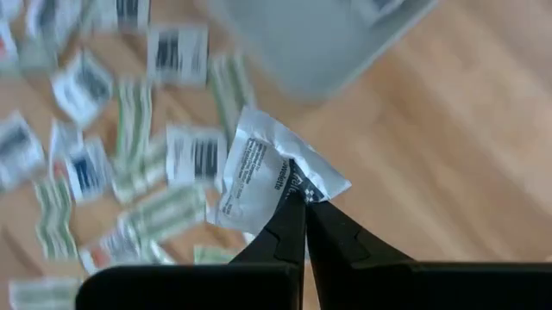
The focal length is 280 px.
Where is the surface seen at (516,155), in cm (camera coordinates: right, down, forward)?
(18.2, 0.0, 21.5)

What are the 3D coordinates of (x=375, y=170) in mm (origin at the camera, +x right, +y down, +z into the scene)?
(77, 13, 230)

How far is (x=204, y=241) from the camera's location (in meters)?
0.252

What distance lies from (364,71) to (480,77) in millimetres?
89

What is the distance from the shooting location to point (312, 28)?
0.752 feet

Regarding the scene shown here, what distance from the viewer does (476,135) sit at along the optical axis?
21.8cm

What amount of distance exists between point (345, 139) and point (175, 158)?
0.494 feet

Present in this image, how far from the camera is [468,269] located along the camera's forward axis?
1.37 inches

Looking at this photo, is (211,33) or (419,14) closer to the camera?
(419,14)

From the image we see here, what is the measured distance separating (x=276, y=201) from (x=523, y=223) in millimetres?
224

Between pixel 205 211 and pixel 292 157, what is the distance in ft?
0.565

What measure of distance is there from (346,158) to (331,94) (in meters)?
0.054

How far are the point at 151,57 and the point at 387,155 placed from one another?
0.224 metres

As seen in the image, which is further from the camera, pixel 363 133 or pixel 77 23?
pixel 77 23

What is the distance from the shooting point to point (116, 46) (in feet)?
0.835

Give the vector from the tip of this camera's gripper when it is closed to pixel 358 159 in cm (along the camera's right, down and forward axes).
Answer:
(5.2, -1.5, 12.2)

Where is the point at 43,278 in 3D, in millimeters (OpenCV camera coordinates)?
(-239, 124, 276)

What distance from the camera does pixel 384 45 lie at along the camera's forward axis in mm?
223

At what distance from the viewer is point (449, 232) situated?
0.224 meters

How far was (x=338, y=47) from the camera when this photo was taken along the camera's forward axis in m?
0.227

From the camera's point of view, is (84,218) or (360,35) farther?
(84,218)

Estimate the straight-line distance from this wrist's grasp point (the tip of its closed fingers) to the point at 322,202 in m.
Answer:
0.016

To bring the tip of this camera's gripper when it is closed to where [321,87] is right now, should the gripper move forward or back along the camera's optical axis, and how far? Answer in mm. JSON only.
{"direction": "forward", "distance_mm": 122}

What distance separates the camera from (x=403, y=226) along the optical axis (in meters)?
0.229

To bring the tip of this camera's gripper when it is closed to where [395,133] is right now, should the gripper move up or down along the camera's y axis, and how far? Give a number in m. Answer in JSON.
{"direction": "up", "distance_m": 0.036}
